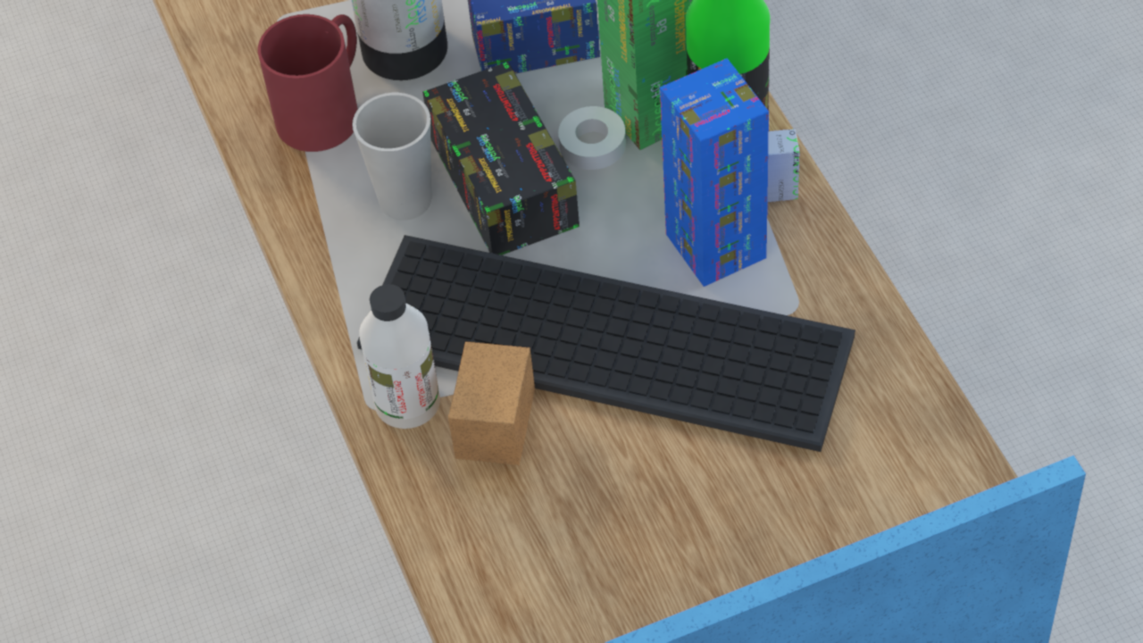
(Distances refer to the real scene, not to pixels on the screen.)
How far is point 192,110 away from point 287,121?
1.206 metres

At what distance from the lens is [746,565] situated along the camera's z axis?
6.517 ft

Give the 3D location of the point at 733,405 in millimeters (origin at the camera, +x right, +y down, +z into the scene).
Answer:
(143, 75, 2067)

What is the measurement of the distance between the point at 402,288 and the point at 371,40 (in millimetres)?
288

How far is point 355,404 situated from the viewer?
2109 millimetres

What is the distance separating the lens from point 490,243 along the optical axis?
2179mm

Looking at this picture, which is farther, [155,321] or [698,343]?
[155,321]

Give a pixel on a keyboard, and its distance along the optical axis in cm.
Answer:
[631, 341], 211.1 cm

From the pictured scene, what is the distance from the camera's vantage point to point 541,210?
217.3 centimetres

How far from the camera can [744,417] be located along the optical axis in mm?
2058

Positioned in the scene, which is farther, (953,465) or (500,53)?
(500,53)

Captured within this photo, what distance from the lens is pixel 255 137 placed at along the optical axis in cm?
230.7

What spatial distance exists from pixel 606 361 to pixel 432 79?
0.403 meters

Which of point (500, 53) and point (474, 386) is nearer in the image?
point (474, 386)

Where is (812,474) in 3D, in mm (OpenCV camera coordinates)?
(210, 133, 2037)

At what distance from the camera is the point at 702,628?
183.8cm

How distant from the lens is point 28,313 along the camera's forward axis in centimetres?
322.2

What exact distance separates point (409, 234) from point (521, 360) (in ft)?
0.781
